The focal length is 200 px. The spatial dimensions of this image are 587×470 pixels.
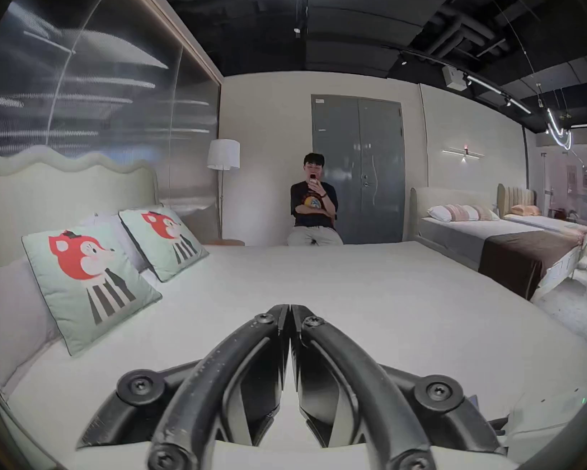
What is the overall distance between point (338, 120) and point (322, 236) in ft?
6.43

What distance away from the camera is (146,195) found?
1179 mm

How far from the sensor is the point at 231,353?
6.6 cm

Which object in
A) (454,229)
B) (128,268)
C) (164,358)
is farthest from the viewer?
(454,229)

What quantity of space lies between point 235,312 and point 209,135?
98.58 inches

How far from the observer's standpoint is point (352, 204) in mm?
2835

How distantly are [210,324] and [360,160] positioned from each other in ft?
9.23

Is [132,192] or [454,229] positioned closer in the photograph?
[132,192]

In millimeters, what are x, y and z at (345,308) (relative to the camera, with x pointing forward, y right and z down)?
(610, 165, 235)

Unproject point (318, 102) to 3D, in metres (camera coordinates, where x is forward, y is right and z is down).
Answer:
(2.515, 0.354, -1.910)

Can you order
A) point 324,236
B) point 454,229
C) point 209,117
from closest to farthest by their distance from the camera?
point 324,236 → point 454,229 → point 209,117

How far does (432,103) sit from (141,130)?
3.97 m

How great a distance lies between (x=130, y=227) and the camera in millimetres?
752

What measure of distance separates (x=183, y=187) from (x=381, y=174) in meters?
2.60

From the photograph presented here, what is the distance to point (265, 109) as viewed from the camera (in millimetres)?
2549

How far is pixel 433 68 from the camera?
2.27 metres

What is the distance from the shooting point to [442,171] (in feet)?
8.73

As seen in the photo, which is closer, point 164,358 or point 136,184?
point 164,358

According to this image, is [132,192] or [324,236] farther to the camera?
[324,236]

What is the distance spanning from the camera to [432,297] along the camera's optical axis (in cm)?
60.6

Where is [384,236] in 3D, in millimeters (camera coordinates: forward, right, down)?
(2945, 1405, 41)

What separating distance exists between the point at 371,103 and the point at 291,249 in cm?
266.7

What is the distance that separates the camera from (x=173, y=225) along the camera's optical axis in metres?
0.98
